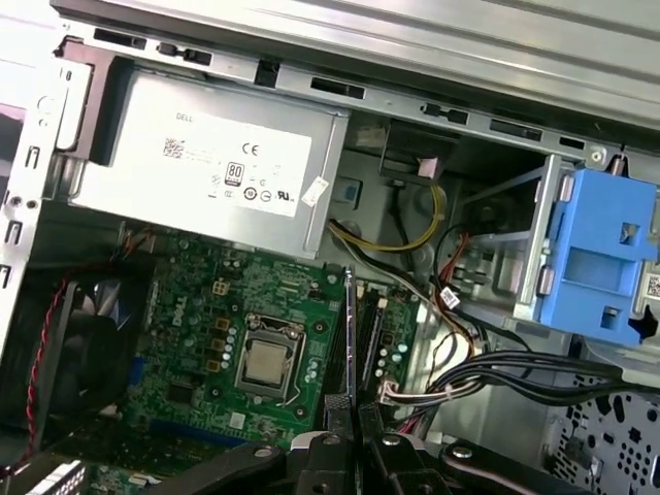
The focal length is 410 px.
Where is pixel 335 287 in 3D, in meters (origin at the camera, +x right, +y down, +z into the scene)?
(0.007, 0.030, 0.352)

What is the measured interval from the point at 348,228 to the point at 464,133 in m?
0.168

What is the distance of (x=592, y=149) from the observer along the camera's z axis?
20.3 cm

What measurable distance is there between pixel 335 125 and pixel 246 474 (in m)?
0.167

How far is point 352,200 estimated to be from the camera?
1.188ft

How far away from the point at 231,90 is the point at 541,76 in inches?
6.04

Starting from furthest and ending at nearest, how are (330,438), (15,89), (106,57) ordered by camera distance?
1. (15,89)
2. (106,57)
3. (330,438)

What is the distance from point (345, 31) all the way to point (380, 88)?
0.100 feet

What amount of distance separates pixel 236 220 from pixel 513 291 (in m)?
0.260

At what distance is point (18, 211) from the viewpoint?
0.198 m

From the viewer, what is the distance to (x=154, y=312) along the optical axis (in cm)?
35.2

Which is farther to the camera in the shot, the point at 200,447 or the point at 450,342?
the point at 450,342

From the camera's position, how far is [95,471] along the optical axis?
0.350 m

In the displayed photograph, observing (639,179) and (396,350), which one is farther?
(396,350)

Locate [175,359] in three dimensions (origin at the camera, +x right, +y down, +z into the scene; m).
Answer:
(-0.131, 0.093, 0.351)

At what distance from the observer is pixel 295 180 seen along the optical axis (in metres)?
0.211

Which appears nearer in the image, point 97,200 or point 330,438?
point 330,438

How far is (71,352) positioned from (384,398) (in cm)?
22.2

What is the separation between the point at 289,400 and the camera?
348 mm

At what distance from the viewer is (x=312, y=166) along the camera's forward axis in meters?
0.211

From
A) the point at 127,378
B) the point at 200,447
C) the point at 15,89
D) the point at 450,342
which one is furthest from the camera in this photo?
the point at 450,342

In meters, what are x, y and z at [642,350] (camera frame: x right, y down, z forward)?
(0.156, 0.049, 0.201)

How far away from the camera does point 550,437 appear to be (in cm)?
36.4
